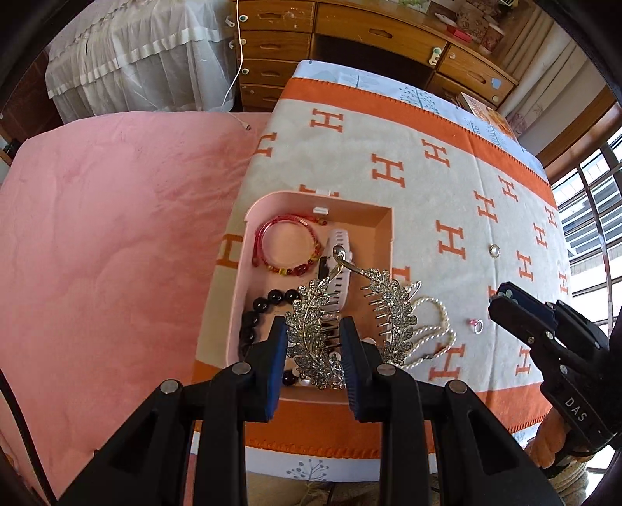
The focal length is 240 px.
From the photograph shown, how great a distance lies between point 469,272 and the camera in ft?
0.840

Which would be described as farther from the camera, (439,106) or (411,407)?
(439,106)

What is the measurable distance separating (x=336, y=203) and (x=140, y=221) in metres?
0.381

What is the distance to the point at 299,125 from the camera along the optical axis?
0.956ft

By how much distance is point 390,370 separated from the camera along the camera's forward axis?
0.250 feet

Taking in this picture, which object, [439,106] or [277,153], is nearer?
[277,153]

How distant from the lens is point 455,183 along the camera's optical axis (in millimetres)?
292

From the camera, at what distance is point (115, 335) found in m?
0.309

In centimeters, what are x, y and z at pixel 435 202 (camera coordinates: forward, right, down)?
(27.8, 16.6, -8.1)

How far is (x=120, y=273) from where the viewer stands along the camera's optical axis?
341mm

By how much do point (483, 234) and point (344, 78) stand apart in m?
0.359

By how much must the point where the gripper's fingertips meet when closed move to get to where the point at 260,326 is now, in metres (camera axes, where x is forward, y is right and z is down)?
(0.088, -0.046, 0.024)

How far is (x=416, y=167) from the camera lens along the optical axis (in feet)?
0.953

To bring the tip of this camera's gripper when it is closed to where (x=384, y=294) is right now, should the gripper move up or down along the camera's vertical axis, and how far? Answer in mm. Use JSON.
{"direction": "up", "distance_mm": 19}

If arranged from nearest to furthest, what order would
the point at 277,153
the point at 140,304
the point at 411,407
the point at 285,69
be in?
the point at 411,407 < the point at 277,153 < the point at 140,304 < the point at 285,69

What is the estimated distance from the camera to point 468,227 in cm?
27.4

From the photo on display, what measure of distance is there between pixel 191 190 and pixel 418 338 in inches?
17.03

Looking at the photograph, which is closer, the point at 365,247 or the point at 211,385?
the point at 211,385

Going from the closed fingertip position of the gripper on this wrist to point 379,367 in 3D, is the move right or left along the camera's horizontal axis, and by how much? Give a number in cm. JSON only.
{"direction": "right", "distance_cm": 2.5}

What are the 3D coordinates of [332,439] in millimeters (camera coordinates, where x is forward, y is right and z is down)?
(195, 23, 177)

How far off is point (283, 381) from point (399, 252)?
18.0 cm

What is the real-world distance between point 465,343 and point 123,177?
690 millimetres

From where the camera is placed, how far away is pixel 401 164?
28.9 cm

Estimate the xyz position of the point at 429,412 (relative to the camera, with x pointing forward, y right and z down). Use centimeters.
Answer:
(6.2, 4.0, 5.0)

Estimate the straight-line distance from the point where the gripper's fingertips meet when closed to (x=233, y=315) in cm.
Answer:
7.9

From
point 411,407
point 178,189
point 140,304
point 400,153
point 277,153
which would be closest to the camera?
point 411,407

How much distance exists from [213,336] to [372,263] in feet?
0.584
